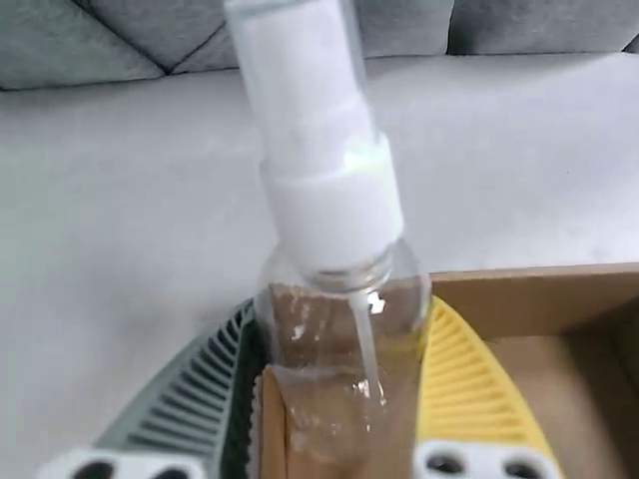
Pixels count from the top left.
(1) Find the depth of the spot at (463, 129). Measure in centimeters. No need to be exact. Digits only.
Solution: 31
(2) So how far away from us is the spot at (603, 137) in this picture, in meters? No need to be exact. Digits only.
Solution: 0.31
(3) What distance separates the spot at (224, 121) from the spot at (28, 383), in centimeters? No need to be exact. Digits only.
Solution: 18
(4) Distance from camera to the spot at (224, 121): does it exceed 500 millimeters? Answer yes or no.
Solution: No
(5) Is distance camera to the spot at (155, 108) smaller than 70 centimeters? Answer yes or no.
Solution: Yes
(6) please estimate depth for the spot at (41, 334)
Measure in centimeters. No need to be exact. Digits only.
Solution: 21
